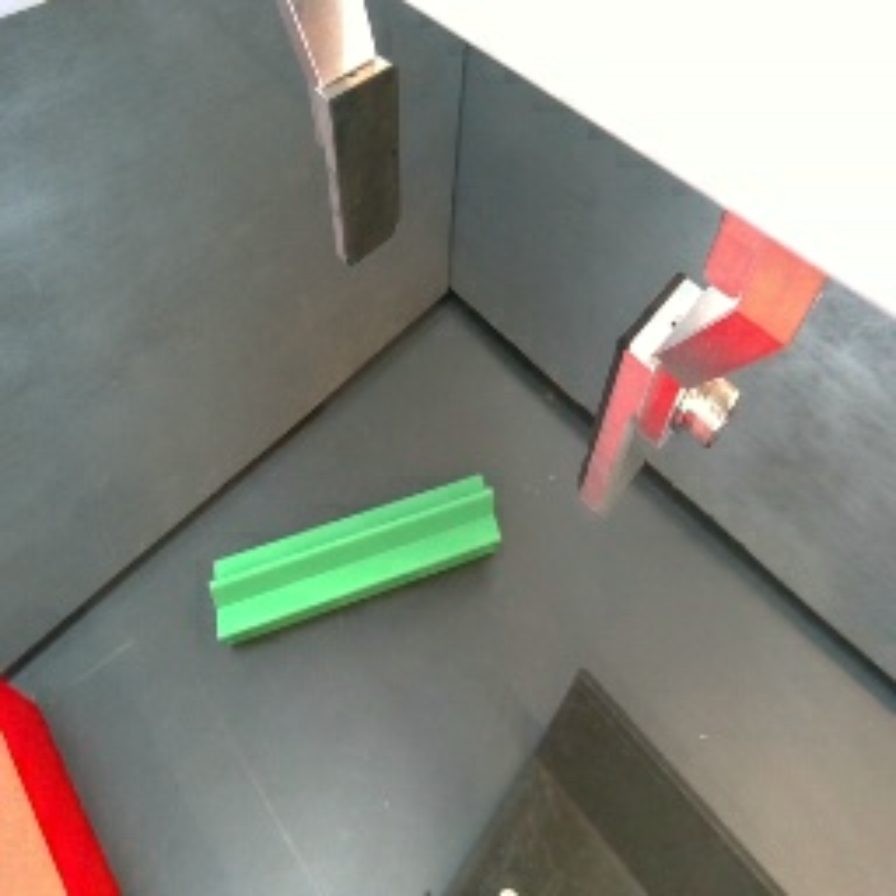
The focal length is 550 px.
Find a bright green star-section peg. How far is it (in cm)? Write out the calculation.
Location: (358, 561)
Edge pixels: (215, 606), (494, 513)
Size in the image = sqrt((494 - 215)^2 + (606 - 513)^2) = 294 px
True size: about 15.0 cm
Distance from the camera = focal length * true size / size in the image = 550 * 15.0 / 294 = 28.1 cm
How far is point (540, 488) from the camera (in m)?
0.337
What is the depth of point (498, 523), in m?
0.326
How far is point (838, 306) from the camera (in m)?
0.288
